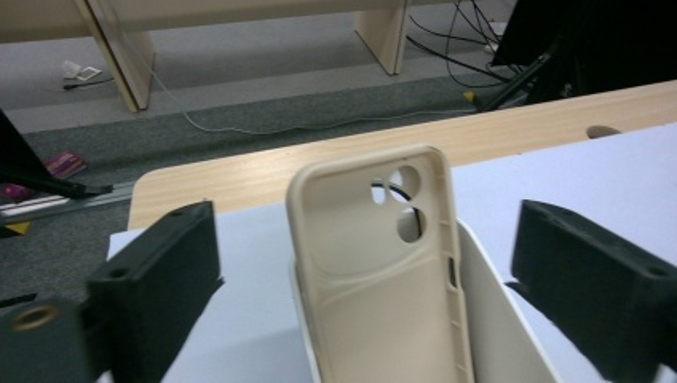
(1) is the camera less than 26 centimeters away from the phone case at pixel (376, 270)
Solution: Yep.
(2) Of the spot at (56, 163) and the spot at (521, 193), which sits deeper in the scene?
Solution: spot at (56, 163)
(3) Can you measure the spot at (500, 251) to the phone case at pixel (376, 270)? (in cm) Number only.
Solution: 17.1
(4) How much distance separates the camera from the spot at (272, 32)? (in cm) Number only.
Solution: 206.4
